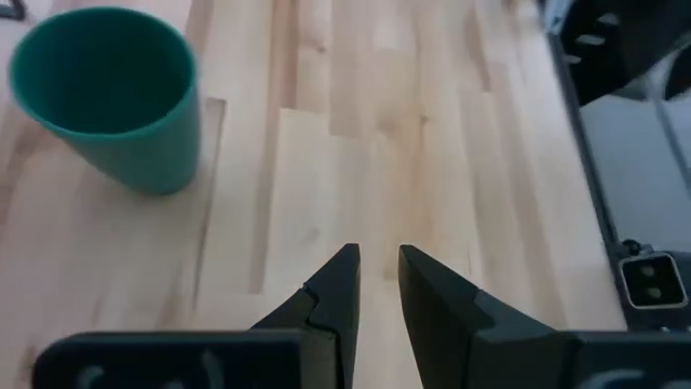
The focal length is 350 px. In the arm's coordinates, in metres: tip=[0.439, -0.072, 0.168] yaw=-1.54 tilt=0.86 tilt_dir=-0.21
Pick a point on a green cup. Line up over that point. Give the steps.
Green cup: pixel (104, 71)
Where the gripper would land: (304, 325)
Gap right in the picture ≈ -0.137 m
Gap up in the picture ≈ 0.126 m
Picture right, in the arm's axes = (cos(yaw), sin(yaw)) = (cos(-1.54), sin(-1.54)) = (0.031, -1.000)
Picture up, in the arm's axes = (-sin(yaw), cos(yaw)) = (1.000, 0.031)
Move = gap right × picture right + gap up × picture up = -0.137 × (0.031, -1.000) + 0.126 × (1.000, 0.031) = (0.122, 0.141) m
New position = tip + move = (0.439, -0.072) + (0.122, 0.141) = (0.561, 0.069) m
Length of the move = √(0.122² + 0.141²) = 0.186 m
Lined up before moving (within 0.02 m)? 0.186 ≥ 0.02, so no
